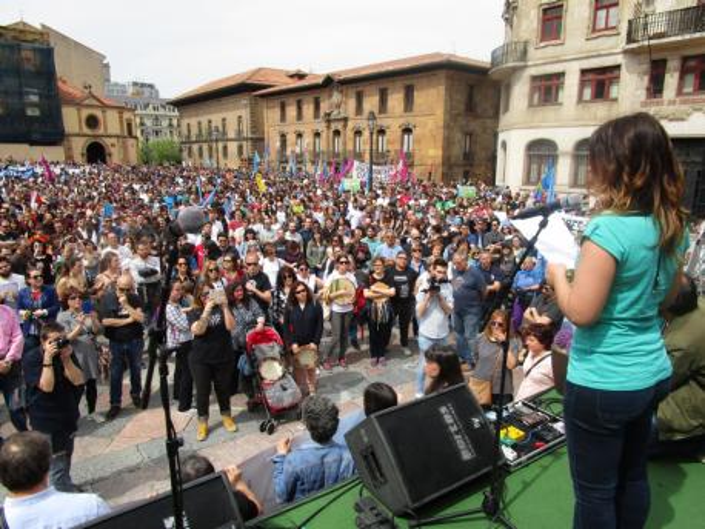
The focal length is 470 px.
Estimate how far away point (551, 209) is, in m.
2.131
